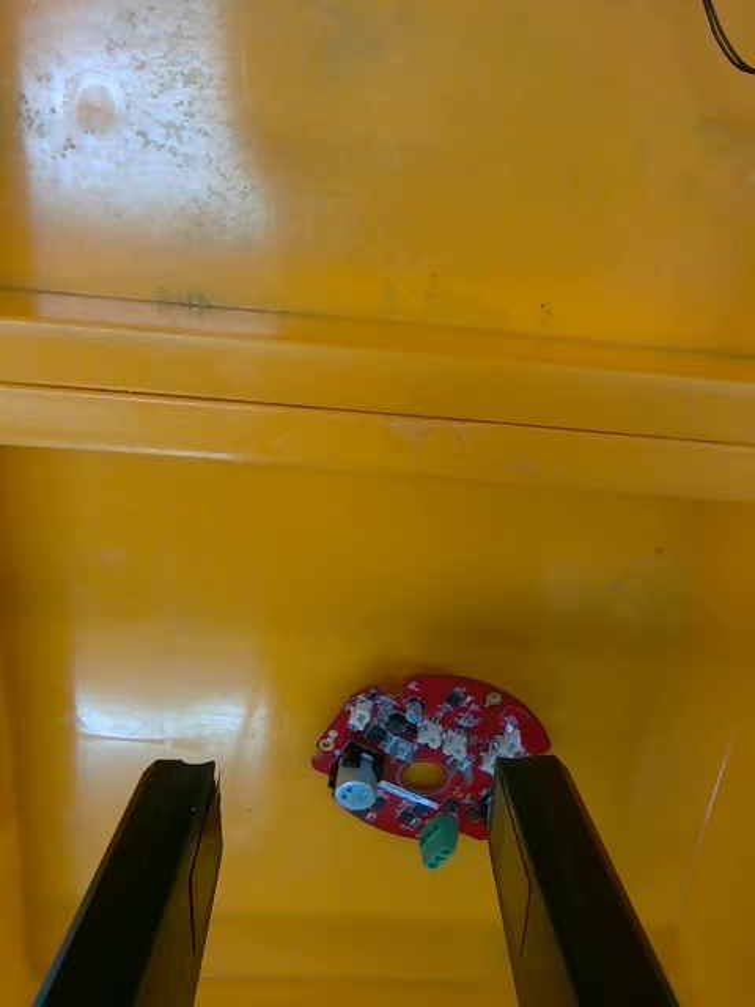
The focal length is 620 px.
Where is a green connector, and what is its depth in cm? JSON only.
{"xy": [441, 837], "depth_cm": 25.5}
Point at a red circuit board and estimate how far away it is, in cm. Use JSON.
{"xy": [464, 729], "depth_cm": 23.7}
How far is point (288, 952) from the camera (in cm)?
29.1
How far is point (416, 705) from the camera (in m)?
0.23
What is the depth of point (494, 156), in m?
0.19
